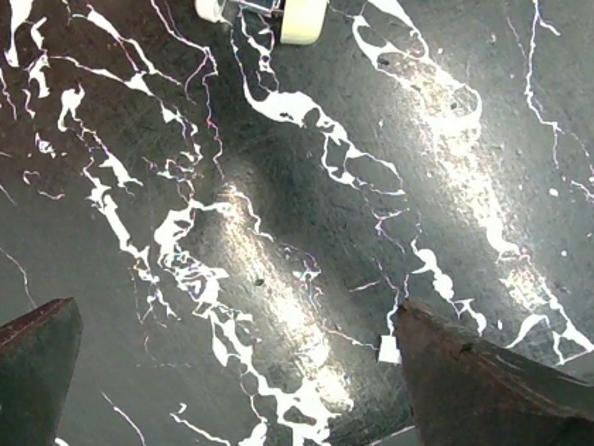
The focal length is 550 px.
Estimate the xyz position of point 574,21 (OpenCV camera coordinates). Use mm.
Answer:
(119, -86, 251)

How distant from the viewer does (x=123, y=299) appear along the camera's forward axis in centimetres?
27.7

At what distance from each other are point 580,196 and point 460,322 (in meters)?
0.08

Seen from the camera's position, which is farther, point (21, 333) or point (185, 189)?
point (185, 189)

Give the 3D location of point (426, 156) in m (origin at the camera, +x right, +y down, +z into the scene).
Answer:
(0.059, -0.030, 0.263)

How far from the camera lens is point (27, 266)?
0.896 ft

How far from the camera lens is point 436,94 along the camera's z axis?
257 mm

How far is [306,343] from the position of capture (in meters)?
0.28

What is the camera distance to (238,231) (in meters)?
0.27

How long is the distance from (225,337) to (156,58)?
5.56 inches

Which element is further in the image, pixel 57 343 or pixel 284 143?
pixel 284 143

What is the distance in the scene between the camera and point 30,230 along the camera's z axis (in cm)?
26.9

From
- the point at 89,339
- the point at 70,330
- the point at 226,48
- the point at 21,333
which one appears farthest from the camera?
the point at 89,339

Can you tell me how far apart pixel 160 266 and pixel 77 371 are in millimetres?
78

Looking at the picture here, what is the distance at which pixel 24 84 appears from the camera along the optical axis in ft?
0.83

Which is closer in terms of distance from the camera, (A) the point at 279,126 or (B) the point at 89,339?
(A) the point at 279,126

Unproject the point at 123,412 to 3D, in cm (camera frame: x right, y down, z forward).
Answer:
(-9.5, 10.4, 29.0)

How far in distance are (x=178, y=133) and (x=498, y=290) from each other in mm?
172

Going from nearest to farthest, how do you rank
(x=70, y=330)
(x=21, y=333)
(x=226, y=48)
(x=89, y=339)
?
(x=21, y=333)
(x=70, y=330)
(x=226, y=48)
(x=89, y=339)

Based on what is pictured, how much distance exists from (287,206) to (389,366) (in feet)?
0.32

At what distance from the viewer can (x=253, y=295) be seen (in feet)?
0.91

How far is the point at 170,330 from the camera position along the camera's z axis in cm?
28.0

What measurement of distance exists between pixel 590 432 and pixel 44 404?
10.6cm
